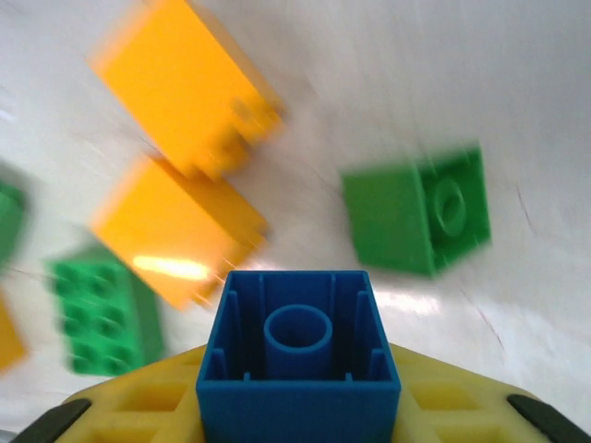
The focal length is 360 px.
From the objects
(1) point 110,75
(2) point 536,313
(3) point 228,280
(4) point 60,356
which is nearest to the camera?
(3) point 228,280

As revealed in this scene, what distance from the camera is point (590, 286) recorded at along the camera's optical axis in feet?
0.39

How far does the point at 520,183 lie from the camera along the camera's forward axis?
0.12 m

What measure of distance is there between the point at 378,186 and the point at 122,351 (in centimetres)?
11.5

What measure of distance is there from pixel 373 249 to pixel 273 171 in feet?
0.15

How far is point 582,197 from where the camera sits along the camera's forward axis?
0.372ft

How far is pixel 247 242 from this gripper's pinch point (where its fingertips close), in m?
0.04

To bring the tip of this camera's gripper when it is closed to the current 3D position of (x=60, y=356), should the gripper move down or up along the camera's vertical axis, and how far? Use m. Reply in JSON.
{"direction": "down", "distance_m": 0.027}

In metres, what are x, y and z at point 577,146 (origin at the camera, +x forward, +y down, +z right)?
(0.110, -0.023, 0.088)

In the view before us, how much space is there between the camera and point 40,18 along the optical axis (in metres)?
0.13

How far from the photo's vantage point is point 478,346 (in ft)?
0.43

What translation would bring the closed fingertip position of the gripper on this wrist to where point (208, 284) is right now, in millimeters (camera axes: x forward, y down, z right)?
(20, -16, -27)

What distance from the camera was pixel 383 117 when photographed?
11.8 cm

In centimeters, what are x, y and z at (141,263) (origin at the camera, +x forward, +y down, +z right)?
(11.3, 1.3, -4.7)

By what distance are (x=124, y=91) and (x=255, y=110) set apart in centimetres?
3.8

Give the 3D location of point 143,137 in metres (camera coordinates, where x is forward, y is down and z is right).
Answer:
(0.134, -0.031, -0.055)

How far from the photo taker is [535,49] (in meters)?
0.11

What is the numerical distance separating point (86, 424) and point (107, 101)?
0.374ft

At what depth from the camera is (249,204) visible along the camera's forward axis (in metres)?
0.13

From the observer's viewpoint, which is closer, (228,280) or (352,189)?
(228,280)

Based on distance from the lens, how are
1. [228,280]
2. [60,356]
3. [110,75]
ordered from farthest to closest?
[60,356]
[110,75]
[228,280]

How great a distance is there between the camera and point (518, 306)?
125 mm

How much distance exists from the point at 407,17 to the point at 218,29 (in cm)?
5.7

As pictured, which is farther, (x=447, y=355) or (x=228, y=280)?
(x=447, y=355)

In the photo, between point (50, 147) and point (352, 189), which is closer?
point (352, 189)

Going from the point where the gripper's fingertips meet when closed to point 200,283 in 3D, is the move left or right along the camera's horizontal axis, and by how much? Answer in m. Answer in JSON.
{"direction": "left", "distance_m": 0.029}

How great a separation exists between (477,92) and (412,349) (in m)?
0.09
